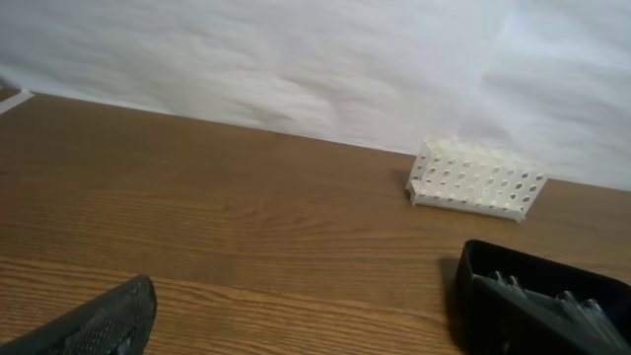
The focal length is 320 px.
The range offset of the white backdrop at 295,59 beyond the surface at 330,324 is 28.6 centimeters.
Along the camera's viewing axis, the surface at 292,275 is 32.8 centimeters out.
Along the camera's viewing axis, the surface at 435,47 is 55.0 centimeters out.
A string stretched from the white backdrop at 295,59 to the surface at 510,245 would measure 44.8 centimeters.
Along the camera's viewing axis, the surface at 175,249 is 33.0 centimeters out.
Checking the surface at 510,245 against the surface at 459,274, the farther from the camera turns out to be the surface at 510,245.
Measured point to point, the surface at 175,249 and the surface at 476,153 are 41.4 centimeters apart.
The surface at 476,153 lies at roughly 45.6 centimeters from the camera.
